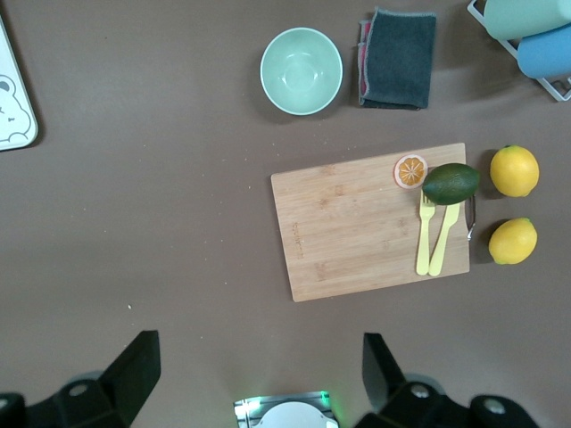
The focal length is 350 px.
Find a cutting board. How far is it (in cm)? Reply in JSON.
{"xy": [350, 225], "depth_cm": 60.2}
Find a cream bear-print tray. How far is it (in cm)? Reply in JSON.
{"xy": [19, 125], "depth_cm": 55.5}
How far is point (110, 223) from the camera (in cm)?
60.4
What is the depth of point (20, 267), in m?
0.62
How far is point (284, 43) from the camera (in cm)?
50.5
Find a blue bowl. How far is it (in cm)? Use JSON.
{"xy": [302, 66], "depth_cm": 53.2}
